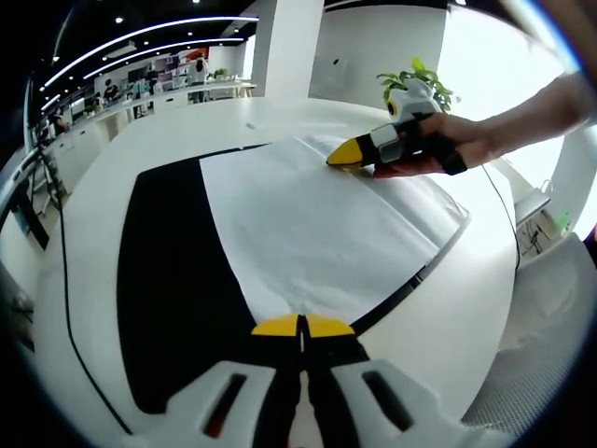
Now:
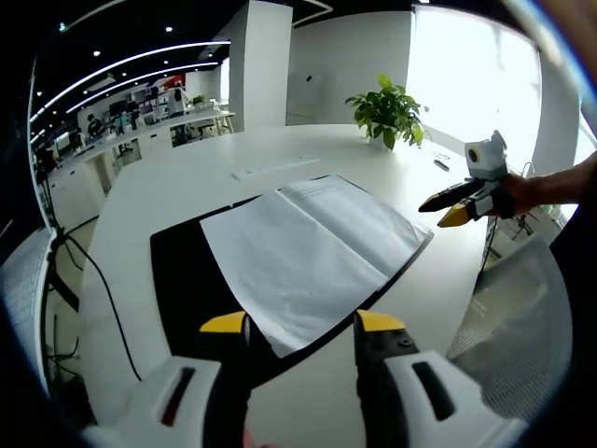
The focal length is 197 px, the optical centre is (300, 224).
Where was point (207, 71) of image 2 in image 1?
[232, 47]
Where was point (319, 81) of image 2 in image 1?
[346, 65]
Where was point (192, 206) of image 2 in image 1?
[194, 148]
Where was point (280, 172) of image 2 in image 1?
[302, 127]
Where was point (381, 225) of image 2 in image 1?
[422, 191]
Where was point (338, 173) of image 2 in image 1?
hidden
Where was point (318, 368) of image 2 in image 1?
hidden
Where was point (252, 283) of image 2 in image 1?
[253, 232]
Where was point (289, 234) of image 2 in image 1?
[312, 180]
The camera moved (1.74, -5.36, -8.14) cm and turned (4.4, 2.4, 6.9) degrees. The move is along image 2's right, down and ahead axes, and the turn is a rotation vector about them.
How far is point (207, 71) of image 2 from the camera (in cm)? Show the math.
In image 1: (232, 47)
Lens distortion: too large to triangulate
Depth by eye ≈ 484.6 cm
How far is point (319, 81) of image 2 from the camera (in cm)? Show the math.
In image 1: (346, 65)
Lens distortion: too large to triangulate
Depth by eye ≈ 261.1 cm
